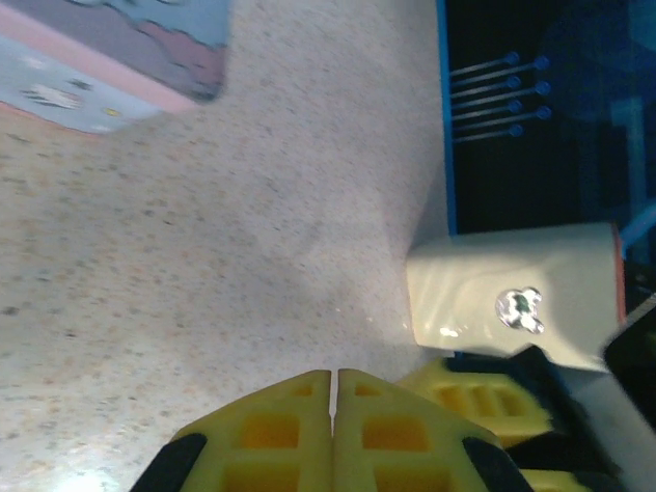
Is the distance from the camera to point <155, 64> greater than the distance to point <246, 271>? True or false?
false
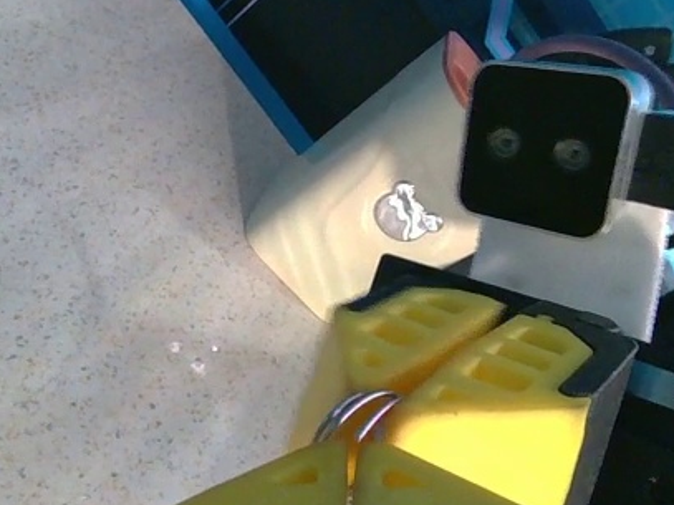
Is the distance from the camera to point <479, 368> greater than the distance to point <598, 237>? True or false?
false
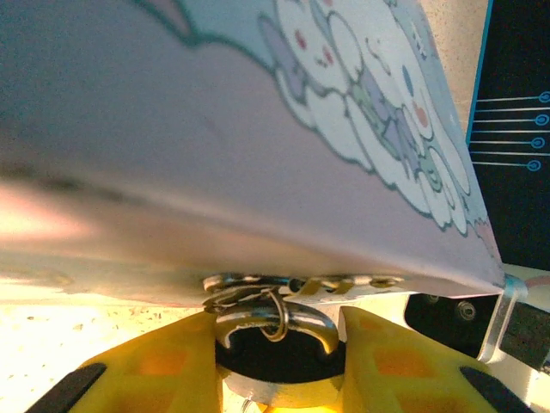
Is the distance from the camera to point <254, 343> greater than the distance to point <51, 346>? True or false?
false
